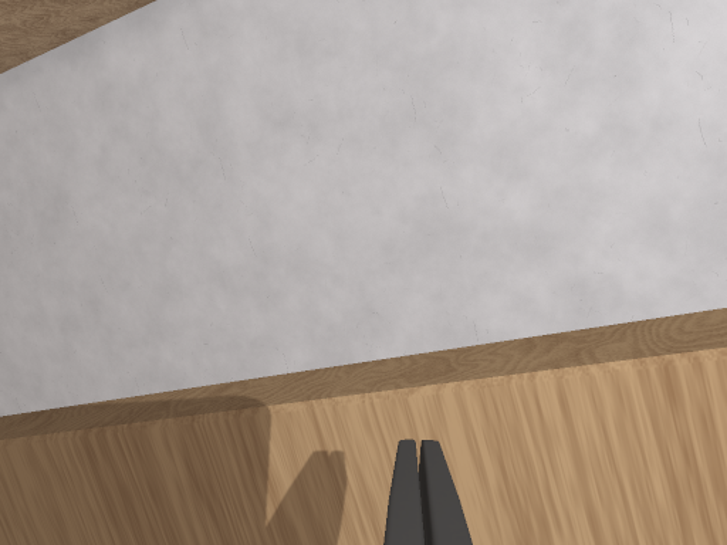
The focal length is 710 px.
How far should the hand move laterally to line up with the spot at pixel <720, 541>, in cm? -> Right 7.1 cm
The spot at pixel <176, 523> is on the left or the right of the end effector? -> Left
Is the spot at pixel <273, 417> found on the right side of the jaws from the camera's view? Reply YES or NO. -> NO
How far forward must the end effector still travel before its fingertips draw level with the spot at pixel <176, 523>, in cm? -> 5.9 cm
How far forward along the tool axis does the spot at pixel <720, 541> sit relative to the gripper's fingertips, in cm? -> 1.5 cm
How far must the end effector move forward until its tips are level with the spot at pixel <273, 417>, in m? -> 0.059 m
